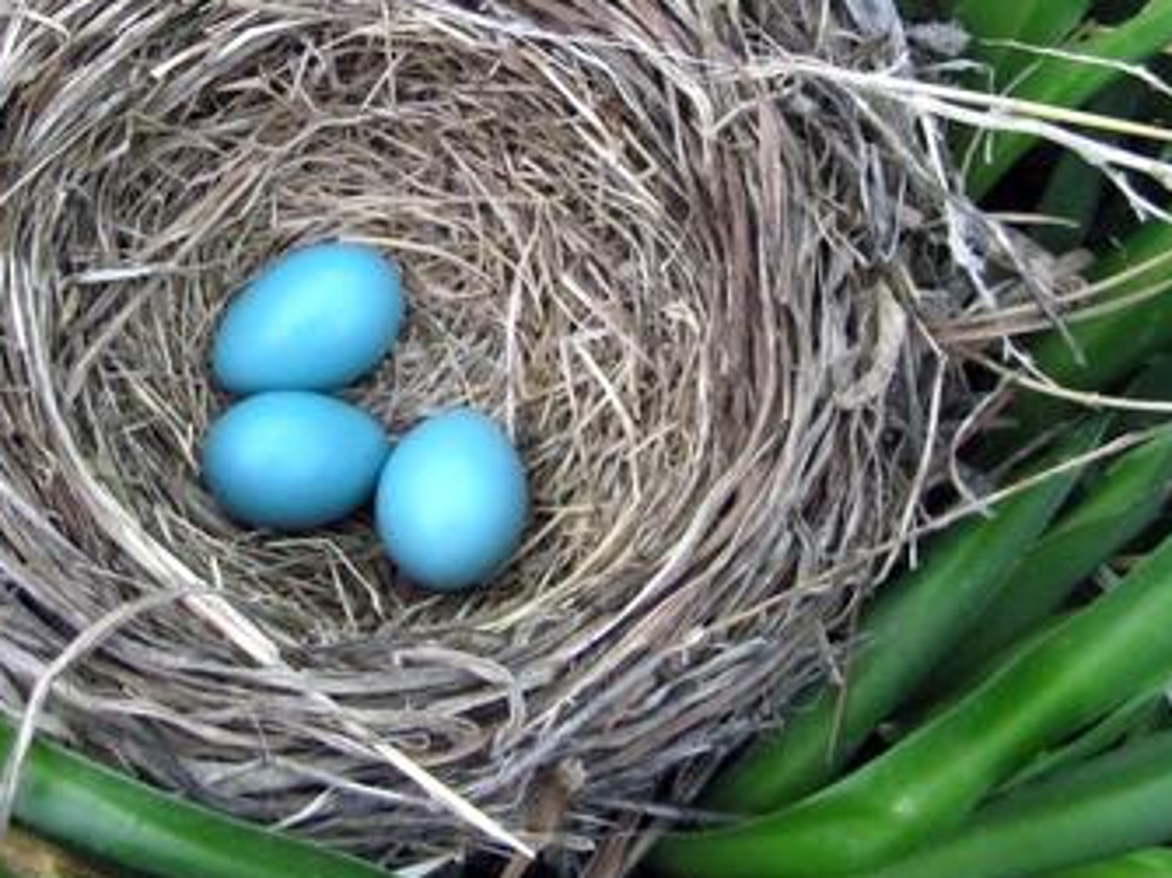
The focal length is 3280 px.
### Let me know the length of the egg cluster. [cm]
5.3 centimeters.

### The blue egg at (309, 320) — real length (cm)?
It's 3.0 centimeters long.

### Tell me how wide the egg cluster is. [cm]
Probably around 3.7 centimeters.

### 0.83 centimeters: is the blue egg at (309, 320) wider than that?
yes

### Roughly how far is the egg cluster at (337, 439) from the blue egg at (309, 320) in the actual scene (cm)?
My estimate is 1.8 centimeters.

